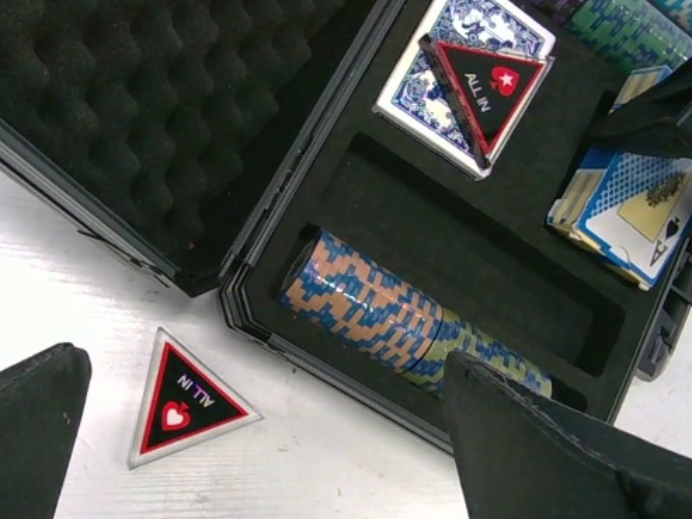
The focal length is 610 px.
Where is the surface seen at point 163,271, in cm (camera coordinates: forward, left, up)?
(22.8, 7.0, -0.5)

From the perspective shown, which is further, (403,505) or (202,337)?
(403,505)

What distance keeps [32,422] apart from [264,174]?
17.8 centimetres

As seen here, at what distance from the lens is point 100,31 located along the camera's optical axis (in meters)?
0.20

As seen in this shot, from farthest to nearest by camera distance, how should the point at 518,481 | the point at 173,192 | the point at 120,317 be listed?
the point at 120,317, the point at 173,192, the point at 518,481

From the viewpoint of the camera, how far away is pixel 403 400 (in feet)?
0.93

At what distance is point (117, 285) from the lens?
294 millimetres

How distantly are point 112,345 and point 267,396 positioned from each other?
0.08 metres

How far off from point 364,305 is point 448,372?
120 mm

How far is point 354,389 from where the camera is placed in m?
0.28

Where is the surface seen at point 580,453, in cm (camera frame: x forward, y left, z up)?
(8.4, -3.2, -2.6)

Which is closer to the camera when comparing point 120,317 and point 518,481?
point 518,481

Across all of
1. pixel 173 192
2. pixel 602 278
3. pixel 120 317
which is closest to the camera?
pixel 173 192

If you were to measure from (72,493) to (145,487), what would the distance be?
0.113ft

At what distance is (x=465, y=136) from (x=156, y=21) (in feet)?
0.51

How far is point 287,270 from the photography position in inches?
10.74

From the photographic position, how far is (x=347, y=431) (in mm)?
327

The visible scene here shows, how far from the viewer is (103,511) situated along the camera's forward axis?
0.910 feet

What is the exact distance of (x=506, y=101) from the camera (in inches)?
12.10

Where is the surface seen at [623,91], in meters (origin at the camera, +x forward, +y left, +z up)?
(0.341, -0.146, 0.088)

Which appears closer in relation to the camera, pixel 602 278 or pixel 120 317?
pixel 120 317

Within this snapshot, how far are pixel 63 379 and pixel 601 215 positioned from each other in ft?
0.88

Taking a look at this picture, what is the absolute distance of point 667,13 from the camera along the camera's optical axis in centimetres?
37.0
